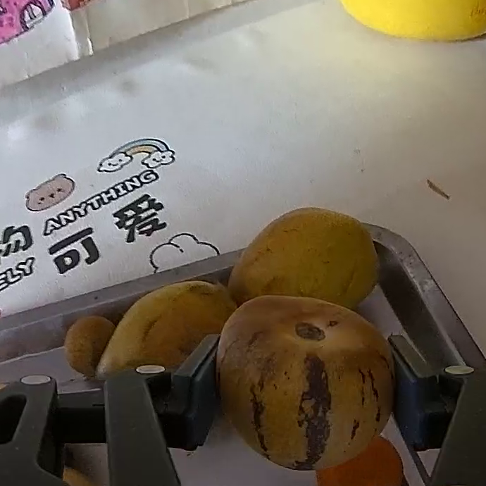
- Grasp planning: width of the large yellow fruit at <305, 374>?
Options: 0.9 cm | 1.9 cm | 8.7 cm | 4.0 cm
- 4.0 cm
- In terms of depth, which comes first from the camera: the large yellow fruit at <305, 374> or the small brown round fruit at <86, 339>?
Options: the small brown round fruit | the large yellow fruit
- the large yellow fruit
